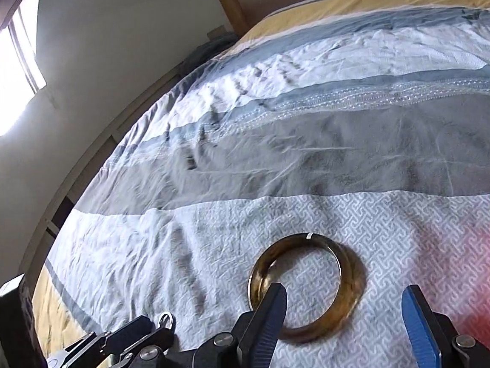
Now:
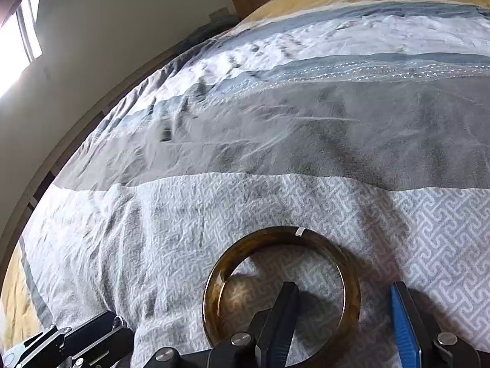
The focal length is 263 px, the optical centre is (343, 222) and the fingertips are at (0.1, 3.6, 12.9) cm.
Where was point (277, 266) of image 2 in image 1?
[299, 260]
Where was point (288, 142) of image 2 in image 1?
[300, 170]
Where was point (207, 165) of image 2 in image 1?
[238, 192]
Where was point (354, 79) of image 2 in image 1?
[349, 107]
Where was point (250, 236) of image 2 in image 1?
[278, 242]
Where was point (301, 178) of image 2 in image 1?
[311, 197]
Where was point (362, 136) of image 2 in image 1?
[356, 162]
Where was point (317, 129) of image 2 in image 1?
[322, 158]
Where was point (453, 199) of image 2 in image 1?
[421, 200]
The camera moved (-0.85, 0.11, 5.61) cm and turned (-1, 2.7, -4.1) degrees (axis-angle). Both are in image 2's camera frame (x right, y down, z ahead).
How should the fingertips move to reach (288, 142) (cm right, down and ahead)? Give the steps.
Match in image 1: (300, 170)
Lens distortion: too large to triangulate
Depth by eye: about 16.7 cm
Right of the camera: about -3.7 cm
Down from the camera: about -5.4 cm
Offset = (right, down, depth) - fingertips = (-3.7, -5.4, 16.7) - (0.1, 3.6, 12.9) = (-3.8, -9.0, 3.8) cm
Between the fingers? no
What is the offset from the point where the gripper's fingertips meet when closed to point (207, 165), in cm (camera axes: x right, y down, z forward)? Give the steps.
Match in image 1: (238, 192)
Lens distortion: too large to triangulate
Depth by eye: about 17.9 cm
Right of the camera: about -10.5 cm
Down from the camera: about -4.4 cm
Offset = (right, down, depth) - fingertips = (-10.5, -4.4, 17.9) - (0.1, 3.6, 12.9) = (-10.6, -8.0, 5.0) cm
Between the fingers? no
